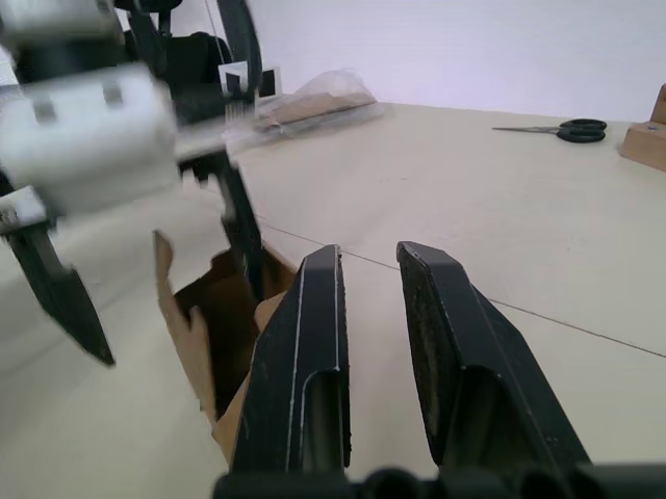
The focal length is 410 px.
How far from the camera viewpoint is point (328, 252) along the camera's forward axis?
88 millimetres

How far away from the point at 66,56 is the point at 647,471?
0.195 metres

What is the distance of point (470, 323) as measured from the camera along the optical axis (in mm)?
65

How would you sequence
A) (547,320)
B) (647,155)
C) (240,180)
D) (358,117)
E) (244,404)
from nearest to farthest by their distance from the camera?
(244,404), (240,180), (547,320), (647,155), (358,117)

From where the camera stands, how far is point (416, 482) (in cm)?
5.2

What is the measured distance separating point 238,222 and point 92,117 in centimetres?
9.1

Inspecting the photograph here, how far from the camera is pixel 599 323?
284 mm

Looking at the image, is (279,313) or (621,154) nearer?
(279,313)

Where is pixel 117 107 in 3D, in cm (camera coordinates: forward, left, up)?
(12.9, 7.0, 4.6)

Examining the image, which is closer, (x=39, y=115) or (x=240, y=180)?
(x=39, y=115)

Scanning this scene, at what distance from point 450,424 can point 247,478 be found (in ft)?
0.107

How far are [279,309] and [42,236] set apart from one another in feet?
0.403

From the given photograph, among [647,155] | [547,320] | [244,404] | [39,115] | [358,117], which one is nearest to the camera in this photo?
[244,404]

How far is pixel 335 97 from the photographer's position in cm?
73.7

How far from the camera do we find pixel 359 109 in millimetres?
708

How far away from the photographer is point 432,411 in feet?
0.232

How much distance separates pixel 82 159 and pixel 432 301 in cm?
11.7

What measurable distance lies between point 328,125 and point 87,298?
22.57 inches

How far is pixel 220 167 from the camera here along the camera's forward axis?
0.669ft

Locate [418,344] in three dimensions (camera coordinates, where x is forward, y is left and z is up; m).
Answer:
(0.078, -0.016, -0.018)

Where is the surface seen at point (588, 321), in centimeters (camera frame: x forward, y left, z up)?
(28.7, -17.8, -4.9)

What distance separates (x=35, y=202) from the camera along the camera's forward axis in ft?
0.430

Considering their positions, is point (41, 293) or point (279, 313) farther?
point (41, 293)
